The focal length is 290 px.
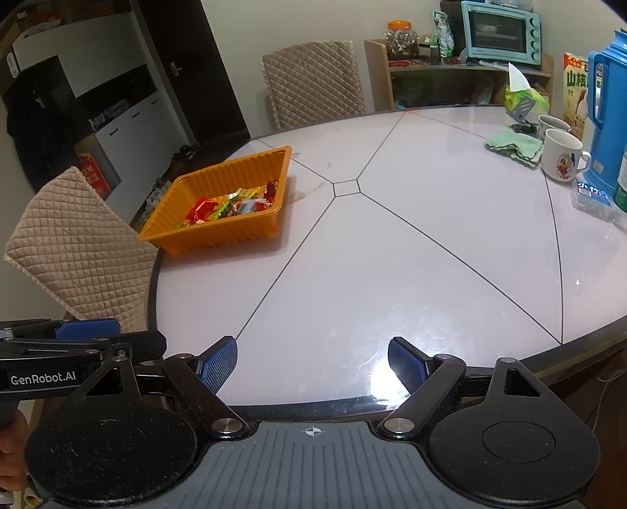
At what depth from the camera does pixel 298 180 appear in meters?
0.569

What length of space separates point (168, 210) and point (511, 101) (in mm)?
936

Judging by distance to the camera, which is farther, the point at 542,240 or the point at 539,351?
the point at 542,240

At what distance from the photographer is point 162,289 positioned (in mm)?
451

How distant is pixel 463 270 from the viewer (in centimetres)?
34.3

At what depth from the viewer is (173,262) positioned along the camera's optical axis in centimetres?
49.3

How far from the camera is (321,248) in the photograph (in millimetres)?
428

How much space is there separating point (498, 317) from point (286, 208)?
1.256 ft

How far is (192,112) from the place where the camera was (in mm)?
2790

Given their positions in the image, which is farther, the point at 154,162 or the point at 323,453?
the point at 154,162

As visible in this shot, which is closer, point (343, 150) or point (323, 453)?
point (323, 453)

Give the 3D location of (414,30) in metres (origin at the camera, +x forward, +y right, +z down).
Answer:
(0.981, 0.478, -1.145)

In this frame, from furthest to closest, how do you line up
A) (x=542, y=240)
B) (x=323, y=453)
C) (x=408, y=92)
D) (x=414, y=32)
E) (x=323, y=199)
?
(x=408, y=92)
(x=414, y=32)
(x=323, y=199)
(x=542, y=240)
(x=323, y=453)

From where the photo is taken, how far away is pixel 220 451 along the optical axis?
48 millimetres

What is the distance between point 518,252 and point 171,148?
10.699ft

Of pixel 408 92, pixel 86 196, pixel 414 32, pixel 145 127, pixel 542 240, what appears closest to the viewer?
pixel 542 240

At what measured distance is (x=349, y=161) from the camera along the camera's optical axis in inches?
22.75

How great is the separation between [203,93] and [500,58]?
287.3 centimetres

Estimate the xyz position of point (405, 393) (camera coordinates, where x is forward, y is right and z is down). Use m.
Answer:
(0.267, 0.092, 0.124)

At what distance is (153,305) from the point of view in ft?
1.419

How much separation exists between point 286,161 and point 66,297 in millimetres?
814

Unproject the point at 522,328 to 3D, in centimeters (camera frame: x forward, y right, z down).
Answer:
(27.1, 24.2, 6.7)

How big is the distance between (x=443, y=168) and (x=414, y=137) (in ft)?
0.497
